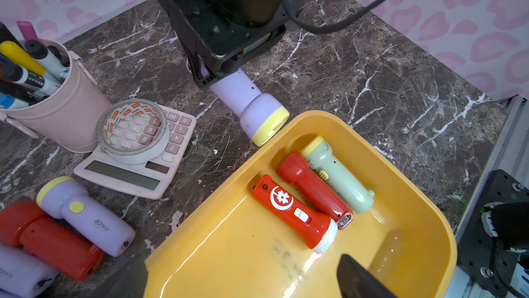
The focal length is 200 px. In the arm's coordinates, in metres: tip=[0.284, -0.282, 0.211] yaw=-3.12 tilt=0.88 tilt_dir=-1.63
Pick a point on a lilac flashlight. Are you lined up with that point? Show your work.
Lilac flashlight: pixel (252, 110)
Going straight down, the gripper lands at: (228, 249)
Error right in the picture ≈ 0.017 m
Error up in the picture ≈ 0.120 m
Picture right, in the arm's axes = (cos(yaw), sin(yaw)) = (cos(-3.12), sin(-3.12)) = (-1.000, -0.022)
Picture up, in the arm's axes = (-sin(yaw), cos(yaw)) = (0.022, -1.000)
Move = error right × picture right + error up × picture up = 0.017 × (-1.000, -0.022) + 0.120 × (0.022, -1.000) = (-0.014, -0.120) m
Target = tip + move = (0.284, -0.282) + (-0.014, -0.120) = (0.270, -0.402) m
Distance to move = √((-0.014)² + (-0.120)²) = 0.121 m
Lined up (within 0.02 m)? 0.121 ≥ 0.02, so no
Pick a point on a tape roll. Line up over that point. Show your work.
Tape roll: pixel (133, 130)
Going straight down, the gripper lands at: (228, 249)
Error right in the picture ≈ -0.148 m
Error up in the picture ≈ 0.154 m
Picture right, in the arm's axes = (cos(yaw), sin(yaw)) = (cos(-3.12), sin(-3.12)) = (-1.000, -0.022)
Picture up, in the arm's axes = (-sin(yaw), cos(yaw)) = (0.022, -1.000)
Move = error right × picture right + error up × picture up = -0.148 × (-1.000, -0.022) + 0.154 × (0.022, -1.000) = (0.151, -0.151) m
Target = tip + move = (0.284, -0.282) + (0.151, -0.151) = (0.435, -0.433) m
Distance to move = √(0.151² + (-0.151)²) = 0.214 m
Lined up already (within 0.02 m)? 0.214 ≥ 0.02, so no
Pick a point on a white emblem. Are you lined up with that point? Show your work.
White emblem: pixel (283, 198)
Going straight down, the gripper lands at: (228, 249)
Error right in the picture ≈ 0.072 m
Error up in the picture ≈ 0.059 m
Picture right, in the arm's axes = (cos(yaw), sin(yaw)) = (cos(-3.12), sin(-3.12)) = (-1.000, -0.022)
Picture up, in the arm's axes = (-sin(yaw), cos(yaw)) = (0.022, -1.000)
Move = error right × picture right + error up × picture up = 0.072 × (-1.000, -0.022) + 0.059 × (0.022, -1.000) = (-0.071, -0.061) m
Target = tip + move = (0.284, -0.282) + (-0.071, -0.061) = (0.213, -0.343) m
Distance to move = √((-0.071)² + (-0.061)²) = 0.094 m
Lined up (within 0.02 m)? 0.094 ≥ 0.02, so no
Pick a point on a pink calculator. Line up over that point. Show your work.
Pink calculator: pixel (135, 168)
Going straight down, the gripper lands at: (228, 249)
Error right in the picture ≈ -0.133 m
Error up in the picture ≈ 0.097 m
Picture right, in the arm's axes = (cos(yaw), sin(yaw)) = (cos(-3.12), sin(-3.12)) = (-1.000, -0.022)
Picture up, in the arm's axes = (-sin(yaw), cos(yaw)) = (0.022, -1.000)
Move = error right × picture right + error up × picture up = -0.133 × (-1.000, -0.022) + 0.097 × (0.022, -1.000) = (0.135, -0.094) m
Target = tip + move = (0.284, -0.282) + (0.135, -0.094) = (0.419, -0.376) m
Distance to move = √(0.135² + (-0.094)²) = 0.165 m
Lined up already (within 0.02 m)? 0.165 ≥ 0.02, so no
